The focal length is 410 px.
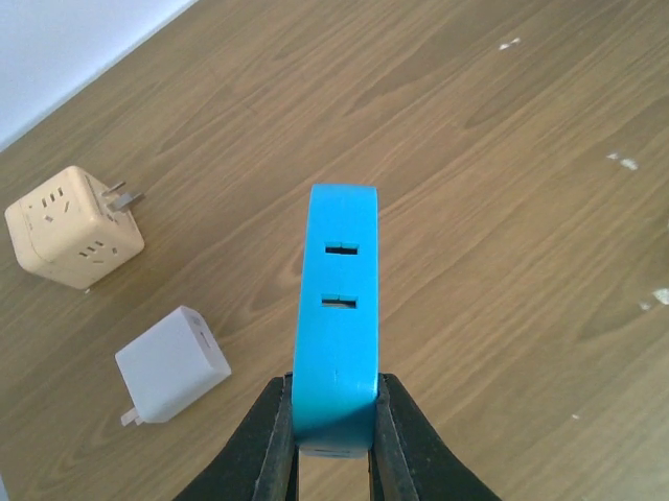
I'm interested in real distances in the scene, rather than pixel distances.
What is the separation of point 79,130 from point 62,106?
4.2 cm

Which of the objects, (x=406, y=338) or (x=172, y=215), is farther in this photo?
(x=172, y=215)

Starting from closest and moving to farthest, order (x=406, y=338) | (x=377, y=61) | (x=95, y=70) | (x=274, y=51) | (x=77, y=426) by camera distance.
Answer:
(x=406, y=338) < (x=77, y=426) < (x=377, y=61) < (x=274, y=51) < (x=95, y=70)

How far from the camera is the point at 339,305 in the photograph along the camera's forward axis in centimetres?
8.4

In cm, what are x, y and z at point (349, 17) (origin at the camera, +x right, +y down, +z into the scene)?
(1.4, -20.1, 34.3)

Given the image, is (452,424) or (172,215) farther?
(172,215)

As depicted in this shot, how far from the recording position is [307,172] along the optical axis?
0.977 feet

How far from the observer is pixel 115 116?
1.185ft

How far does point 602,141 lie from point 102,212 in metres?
0.326

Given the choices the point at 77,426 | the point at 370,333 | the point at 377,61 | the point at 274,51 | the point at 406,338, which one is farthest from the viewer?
the point at 274,51

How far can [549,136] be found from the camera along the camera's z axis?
0.881 ft

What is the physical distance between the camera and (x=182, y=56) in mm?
370

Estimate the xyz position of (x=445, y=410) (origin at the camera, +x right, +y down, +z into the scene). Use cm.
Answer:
(6.2, 8.6, 22.5)

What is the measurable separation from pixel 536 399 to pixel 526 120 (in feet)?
0.589

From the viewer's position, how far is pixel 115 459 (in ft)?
0.835

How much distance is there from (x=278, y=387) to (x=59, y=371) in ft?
0.901

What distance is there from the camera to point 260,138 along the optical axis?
0.318 meters

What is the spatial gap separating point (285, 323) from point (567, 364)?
0.163 m

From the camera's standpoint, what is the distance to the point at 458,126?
285 millimetres

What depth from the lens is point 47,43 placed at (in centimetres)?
35.5

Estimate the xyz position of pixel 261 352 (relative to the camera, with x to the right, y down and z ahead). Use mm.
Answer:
(-45, 61, 259)

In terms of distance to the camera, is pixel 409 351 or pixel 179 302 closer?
pixel 409 351

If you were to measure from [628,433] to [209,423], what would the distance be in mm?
230
